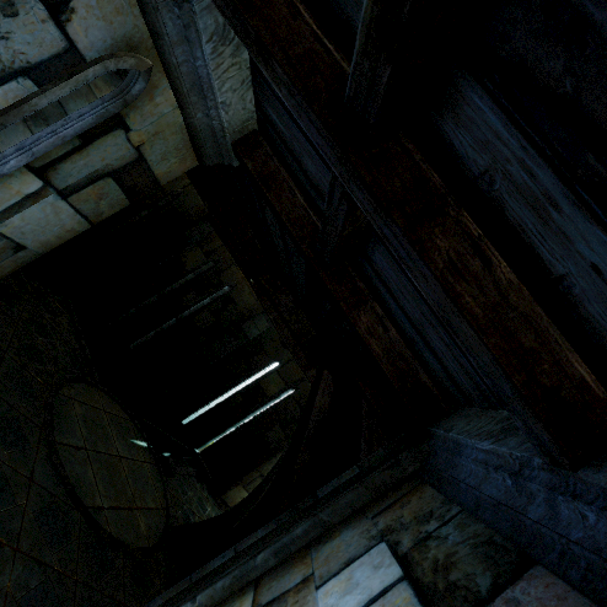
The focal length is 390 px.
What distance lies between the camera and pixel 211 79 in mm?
2790

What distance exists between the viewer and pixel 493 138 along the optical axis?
135cm

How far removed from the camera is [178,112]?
3.09 meters

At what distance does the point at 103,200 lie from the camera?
11.3 feet

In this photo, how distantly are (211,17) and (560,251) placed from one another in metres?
2.33

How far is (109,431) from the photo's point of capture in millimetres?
7303

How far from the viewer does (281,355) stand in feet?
38.7

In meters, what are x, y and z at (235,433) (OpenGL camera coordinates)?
(-2.01, -3.75, -11.12)

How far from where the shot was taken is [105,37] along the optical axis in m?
2.26

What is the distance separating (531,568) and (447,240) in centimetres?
119

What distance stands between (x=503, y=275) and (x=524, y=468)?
857 millimetres

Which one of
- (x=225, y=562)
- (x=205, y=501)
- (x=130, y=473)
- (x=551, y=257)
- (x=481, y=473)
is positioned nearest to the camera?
(x=551, y=257)

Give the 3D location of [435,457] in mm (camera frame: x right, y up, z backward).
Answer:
(869, -1034, -2678)

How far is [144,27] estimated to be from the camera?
7.74ft

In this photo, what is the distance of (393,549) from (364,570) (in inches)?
7.1

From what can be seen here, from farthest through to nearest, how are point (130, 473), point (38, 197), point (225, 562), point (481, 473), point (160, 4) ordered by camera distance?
1. point (130, 473)
2. point (38, 197)
3. point (225, 562)
4. point (160, 4)
5. point (481, 473)

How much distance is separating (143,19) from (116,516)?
6.55m

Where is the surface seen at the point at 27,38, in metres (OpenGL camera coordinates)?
(-1.48, 1.41, -2.02)

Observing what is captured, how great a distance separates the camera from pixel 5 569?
3.70 meters

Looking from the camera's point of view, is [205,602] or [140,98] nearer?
[205,602]

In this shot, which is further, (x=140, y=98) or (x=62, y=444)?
(x=62, y=444)

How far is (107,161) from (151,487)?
22.3 ft

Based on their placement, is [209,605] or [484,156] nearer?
[484,156]
